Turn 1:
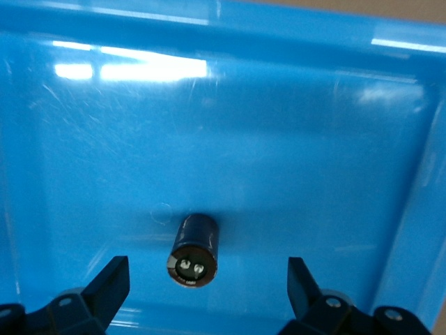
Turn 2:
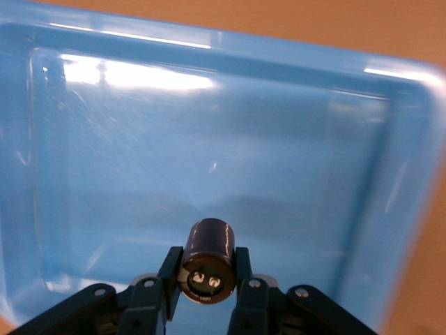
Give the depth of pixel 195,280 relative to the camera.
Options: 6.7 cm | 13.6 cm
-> 13.6 cm
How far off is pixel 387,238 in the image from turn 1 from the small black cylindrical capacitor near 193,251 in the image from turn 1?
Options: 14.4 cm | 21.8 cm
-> 14.4 cm
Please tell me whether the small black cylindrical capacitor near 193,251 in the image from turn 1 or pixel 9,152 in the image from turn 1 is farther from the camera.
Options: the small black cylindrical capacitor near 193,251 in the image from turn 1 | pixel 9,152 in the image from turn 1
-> pixel 9,152 in the image from turn 1
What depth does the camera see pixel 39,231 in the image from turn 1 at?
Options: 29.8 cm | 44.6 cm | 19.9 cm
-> 19.9 cm
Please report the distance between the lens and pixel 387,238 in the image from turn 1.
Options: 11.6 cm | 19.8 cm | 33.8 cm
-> 19.8 cm
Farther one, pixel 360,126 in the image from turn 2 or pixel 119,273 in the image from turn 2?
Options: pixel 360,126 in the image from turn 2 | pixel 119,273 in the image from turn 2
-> pixel 119,273 in the image from turn 2
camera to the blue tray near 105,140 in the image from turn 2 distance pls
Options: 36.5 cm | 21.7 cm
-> 21.7 cm
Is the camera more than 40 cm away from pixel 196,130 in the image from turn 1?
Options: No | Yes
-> No
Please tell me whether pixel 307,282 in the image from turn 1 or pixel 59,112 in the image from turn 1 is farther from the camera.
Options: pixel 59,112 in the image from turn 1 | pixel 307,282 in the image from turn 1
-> pixel 59,112 in the image from turn 1
